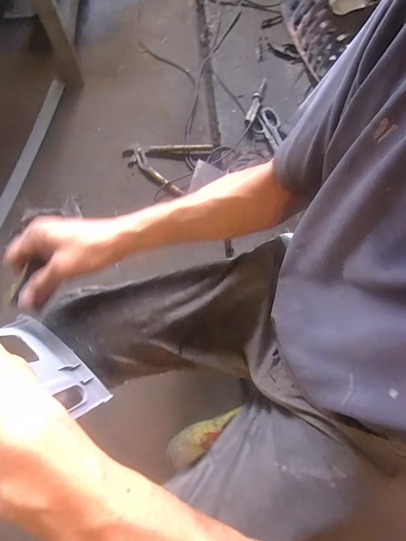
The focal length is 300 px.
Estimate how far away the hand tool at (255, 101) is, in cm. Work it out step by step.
Edge pixels: (265, 78), (248, 125)
Actual size across the line of sight ≈ 14.7 cm
Apparent size = √((265 - 248)² + (125 - 78)²) = 50 px
Depth = focal length × actual size / apparent size = 300 × 14.7 / 50 = 88.2 cm
